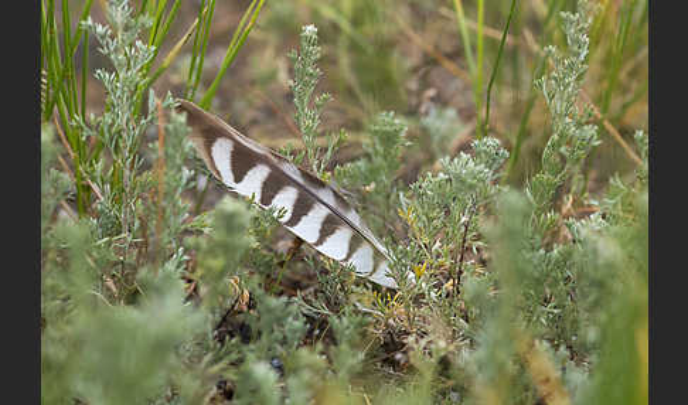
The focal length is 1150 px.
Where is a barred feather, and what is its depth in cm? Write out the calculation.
Location: (288, 194)
Opposite edges: (180, 106), (409, 274)
Size in pixels = √((409 − 180)² + (274 − 106)²) = 284 px
Physical size ≈ 12.4 cm
Depth = focal length × physical size ÷ size in pixels = 1150 × 12.4 ÷ 284 = 50.2 cm
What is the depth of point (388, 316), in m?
0.50
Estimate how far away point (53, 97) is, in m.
0.52
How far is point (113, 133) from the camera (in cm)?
48.6
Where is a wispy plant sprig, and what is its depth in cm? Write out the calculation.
Location: (306, 101)
Opposite edges: (303, 27), (319, 176)
Size in pixels = √((319 − 303)² + (176 − 27)²) = 150 px
Physical size ≈ 6.8 cm
Depth = focal length × physical size ÷ size in pixels = 1150 × 6.8 ÷ 150 = 52.1 cm
